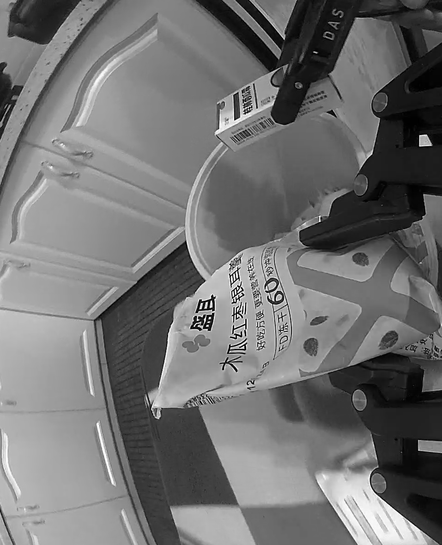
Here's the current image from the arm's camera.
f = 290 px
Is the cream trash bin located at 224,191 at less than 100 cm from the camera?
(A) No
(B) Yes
(B) Yes
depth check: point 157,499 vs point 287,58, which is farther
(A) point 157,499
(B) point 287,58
(A) point 157,499
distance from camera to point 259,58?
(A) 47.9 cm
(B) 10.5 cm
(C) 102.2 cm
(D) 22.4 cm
(A) 47.9 cm
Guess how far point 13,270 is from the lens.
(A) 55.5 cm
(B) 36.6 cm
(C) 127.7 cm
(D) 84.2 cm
(D) 84.2 cm
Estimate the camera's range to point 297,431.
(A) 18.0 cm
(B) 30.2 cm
(A) 18.0 cm
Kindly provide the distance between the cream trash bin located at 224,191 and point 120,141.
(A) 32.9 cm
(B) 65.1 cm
(A) 32.9 cm
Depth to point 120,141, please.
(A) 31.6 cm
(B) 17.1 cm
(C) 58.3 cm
(C) 58.3 cm
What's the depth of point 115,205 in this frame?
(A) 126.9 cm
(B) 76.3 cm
(B) 76.3 cm
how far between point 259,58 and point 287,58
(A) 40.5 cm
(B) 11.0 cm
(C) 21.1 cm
(A) 40.5 cm
